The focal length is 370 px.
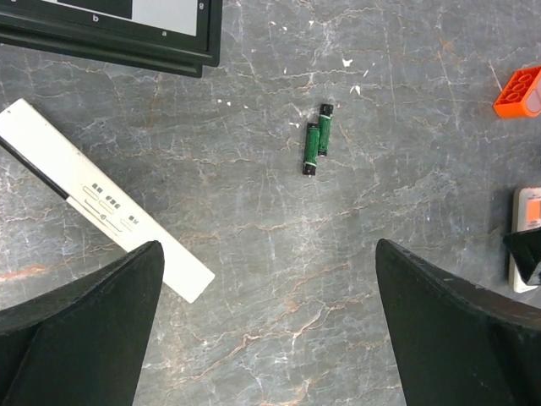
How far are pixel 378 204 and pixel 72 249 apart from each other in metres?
0.259

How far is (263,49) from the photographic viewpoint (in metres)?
0.277

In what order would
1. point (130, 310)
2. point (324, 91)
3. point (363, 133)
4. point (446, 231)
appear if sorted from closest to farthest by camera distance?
point (130, 310), point (324, 91), point (363, 133), point (446, 231)

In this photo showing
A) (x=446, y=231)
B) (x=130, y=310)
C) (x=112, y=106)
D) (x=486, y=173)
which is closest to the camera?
(x=130, y=310)

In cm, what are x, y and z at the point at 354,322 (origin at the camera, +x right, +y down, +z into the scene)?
(8.0, 11.5, 34.8)

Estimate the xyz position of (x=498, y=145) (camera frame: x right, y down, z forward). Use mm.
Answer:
(274, -70, 433)

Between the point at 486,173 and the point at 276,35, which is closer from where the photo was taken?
the point at 276,35

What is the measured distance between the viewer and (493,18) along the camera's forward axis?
16.02 inches

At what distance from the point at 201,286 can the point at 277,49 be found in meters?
0.186

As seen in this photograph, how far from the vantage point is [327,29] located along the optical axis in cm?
30.3

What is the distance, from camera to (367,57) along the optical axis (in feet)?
1.068

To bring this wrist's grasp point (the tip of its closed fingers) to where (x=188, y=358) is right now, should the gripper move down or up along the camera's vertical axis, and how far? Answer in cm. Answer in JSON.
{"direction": "down", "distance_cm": 9.7}

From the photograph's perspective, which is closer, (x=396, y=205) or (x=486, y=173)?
(x=396, y=205)

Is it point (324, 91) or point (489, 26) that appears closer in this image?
point (324, 91)

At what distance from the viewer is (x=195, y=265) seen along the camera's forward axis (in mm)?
239

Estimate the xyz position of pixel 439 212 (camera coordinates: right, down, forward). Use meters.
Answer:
(0.182, 0.011, 0.392)

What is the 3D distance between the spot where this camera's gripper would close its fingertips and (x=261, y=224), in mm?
142

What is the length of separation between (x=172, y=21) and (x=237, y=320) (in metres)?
0.214

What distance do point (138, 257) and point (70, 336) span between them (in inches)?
1.74

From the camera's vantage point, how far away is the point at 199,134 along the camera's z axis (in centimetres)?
26.0

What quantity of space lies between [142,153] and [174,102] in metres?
0.041

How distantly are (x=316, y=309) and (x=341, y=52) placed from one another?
0.224 meters

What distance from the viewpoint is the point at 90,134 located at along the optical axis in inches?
8.95

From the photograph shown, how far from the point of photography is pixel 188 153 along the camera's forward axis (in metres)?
0.258

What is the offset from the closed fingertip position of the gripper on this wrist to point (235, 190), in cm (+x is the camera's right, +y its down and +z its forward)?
(-2.6, -2.8, 12.8)

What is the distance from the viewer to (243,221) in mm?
283

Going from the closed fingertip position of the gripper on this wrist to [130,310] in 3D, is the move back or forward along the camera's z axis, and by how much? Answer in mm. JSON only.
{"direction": "back", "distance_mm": 36}
